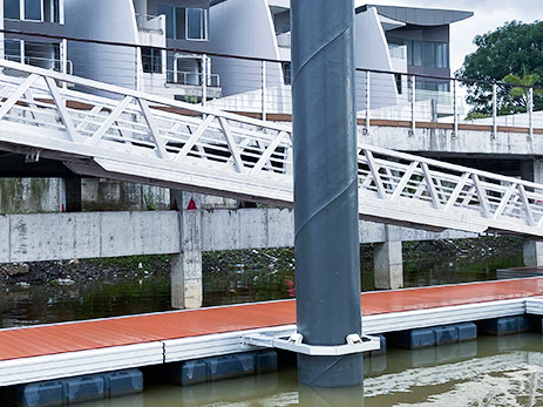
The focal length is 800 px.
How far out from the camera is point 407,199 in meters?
14.3

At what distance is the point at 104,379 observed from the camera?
9694 millimetres

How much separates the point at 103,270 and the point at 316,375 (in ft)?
59.7

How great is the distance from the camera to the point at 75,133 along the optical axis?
36.0 feet

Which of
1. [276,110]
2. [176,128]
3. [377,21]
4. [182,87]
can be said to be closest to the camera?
[176,128]

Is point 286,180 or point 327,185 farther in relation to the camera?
point 286,180

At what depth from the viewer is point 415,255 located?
109 ft

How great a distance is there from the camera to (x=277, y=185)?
1283cm

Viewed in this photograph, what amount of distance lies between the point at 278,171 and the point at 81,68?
1685 centimetres

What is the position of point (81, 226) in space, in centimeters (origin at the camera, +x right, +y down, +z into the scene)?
(-337, 42, 1407)

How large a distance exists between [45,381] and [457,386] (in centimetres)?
517

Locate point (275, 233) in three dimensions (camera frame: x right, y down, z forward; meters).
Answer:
(0.07, 0.62, 16.36)

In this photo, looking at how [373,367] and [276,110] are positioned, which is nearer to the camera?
[373,367]

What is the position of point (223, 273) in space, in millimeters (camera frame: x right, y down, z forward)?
(-1653, 2413, 27360)

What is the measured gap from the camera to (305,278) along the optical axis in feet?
32.0

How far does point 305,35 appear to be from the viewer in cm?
959

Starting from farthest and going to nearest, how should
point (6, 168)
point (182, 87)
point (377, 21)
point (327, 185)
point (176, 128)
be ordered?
point (377, 21), point (182, 87), point (6, 168), point (176, 128), point (327, 185)

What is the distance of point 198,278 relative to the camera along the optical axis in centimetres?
1507

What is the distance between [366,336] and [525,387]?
7.01ft

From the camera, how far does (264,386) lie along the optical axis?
1040 centimetres

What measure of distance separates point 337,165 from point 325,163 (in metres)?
0.14

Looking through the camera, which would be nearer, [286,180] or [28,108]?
[28,108]

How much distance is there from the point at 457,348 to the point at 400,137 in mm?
5755
